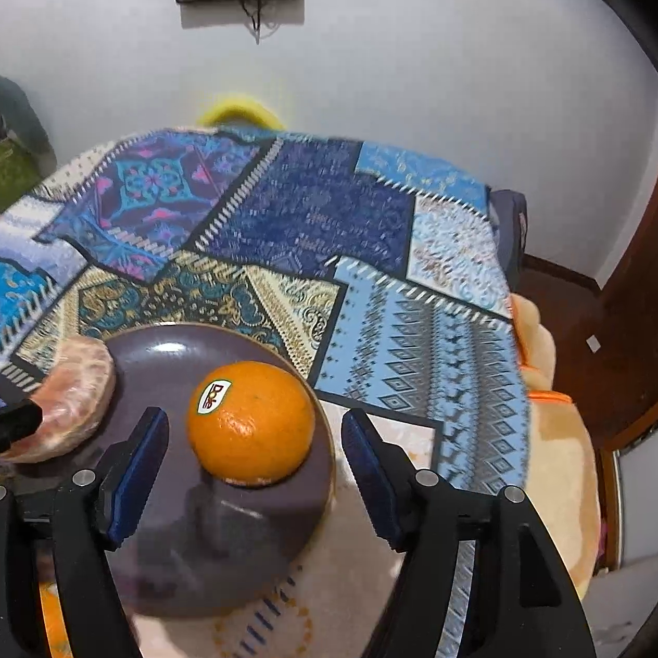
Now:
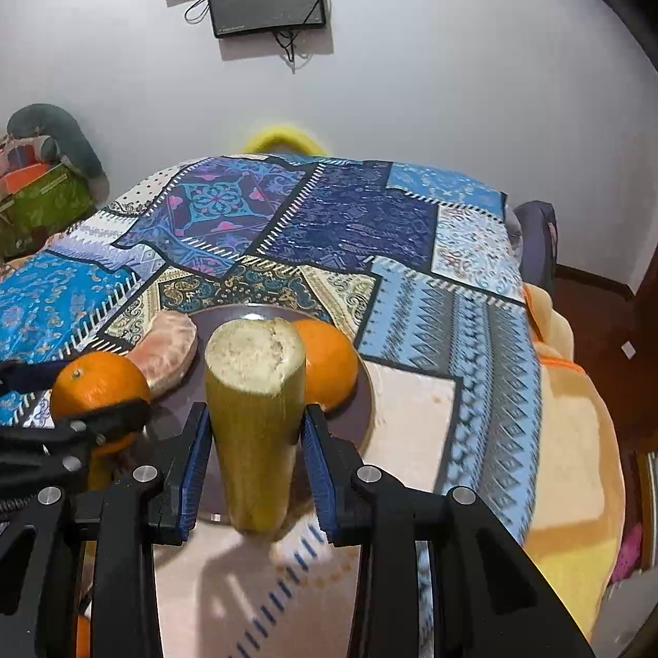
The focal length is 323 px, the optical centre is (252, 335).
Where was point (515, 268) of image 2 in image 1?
[502, 276]
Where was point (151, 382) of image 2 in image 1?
[56, 440]
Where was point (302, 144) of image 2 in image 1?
[261, 118]
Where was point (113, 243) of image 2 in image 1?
[34, 237]
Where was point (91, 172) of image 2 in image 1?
[38, 147]
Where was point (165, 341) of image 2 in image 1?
[73, 382]
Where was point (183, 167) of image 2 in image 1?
[120, 142]
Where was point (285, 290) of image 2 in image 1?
[226, 299]
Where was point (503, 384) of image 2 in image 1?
[488, 430]
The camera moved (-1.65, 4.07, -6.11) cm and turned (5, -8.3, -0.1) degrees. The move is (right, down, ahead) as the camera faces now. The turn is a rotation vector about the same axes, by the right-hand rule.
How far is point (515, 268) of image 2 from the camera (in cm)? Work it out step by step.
In image 1: (502, 276)
Lens distortion: too large to triangulate
Depth by eye ≈ 29.4 cm
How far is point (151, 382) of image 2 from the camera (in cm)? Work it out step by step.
In image 1: (56, 440)
Lens distortion: too large to triangulate
Depth by eye ≈ 22.7 cm
